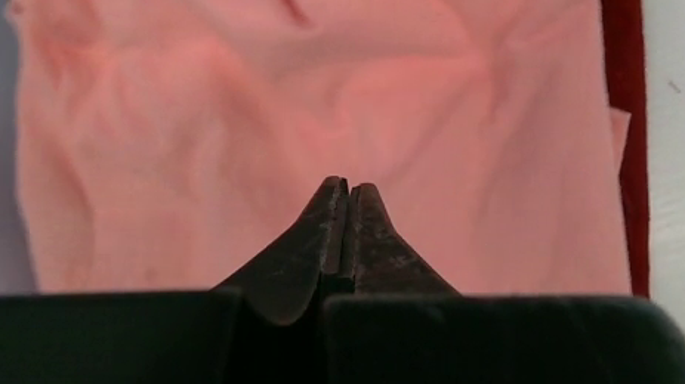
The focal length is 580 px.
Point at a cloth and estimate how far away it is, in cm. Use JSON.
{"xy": [397, 34], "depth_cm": 23.5}
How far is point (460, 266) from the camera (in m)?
0.24
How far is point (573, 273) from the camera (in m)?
0.23
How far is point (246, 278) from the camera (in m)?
0.08
